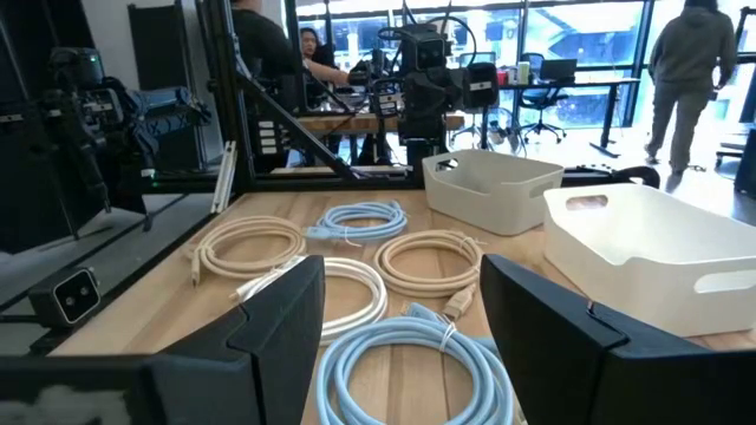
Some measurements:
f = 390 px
Check whether the blue coil located at column 408, row 359 sits less than 40 centimeters away from the jaw tips. (Y/N) Y
